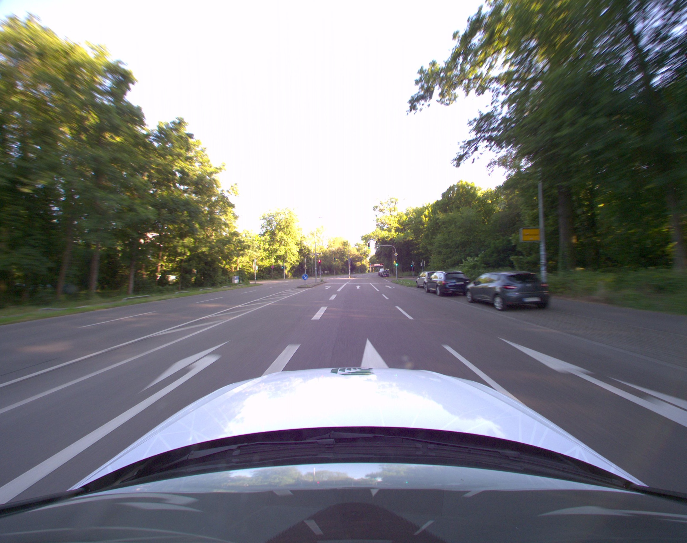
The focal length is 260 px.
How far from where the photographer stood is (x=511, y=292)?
9220 mm

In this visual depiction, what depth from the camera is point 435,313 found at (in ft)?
30.1

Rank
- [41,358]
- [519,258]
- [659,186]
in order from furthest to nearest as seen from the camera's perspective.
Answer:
[519,258]
[659,186]
[41,358]

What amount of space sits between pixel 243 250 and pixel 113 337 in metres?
27.3

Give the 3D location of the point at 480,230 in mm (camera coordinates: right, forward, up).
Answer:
(15280, 29685, 4540)

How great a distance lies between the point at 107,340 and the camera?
6039 millimetres

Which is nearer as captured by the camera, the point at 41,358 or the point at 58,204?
the point at 41,358

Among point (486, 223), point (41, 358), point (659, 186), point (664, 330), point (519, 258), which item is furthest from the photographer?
point (486, 223)

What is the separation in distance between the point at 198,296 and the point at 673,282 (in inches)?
942

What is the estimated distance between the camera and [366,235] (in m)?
54.4

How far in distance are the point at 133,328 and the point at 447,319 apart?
364 inches

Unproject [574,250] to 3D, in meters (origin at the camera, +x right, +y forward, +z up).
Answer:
(12.65, 14.40, 1.10)

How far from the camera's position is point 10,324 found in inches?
333

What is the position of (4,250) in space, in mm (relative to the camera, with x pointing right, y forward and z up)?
(-17347, 12950, 951)

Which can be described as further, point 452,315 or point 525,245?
point 525,245

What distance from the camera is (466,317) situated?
837 centimetres

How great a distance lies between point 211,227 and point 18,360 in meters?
28.1

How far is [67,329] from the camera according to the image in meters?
7.47

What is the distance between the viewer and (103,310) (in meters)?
11.4

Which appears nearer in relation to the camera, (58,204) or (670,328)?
(670,328)

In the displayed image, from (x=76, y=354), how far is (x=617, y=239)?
21342 millimetres

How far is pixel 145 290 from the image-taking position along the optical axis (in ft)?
69.7

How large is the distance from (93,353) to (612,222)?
18577 millimetres
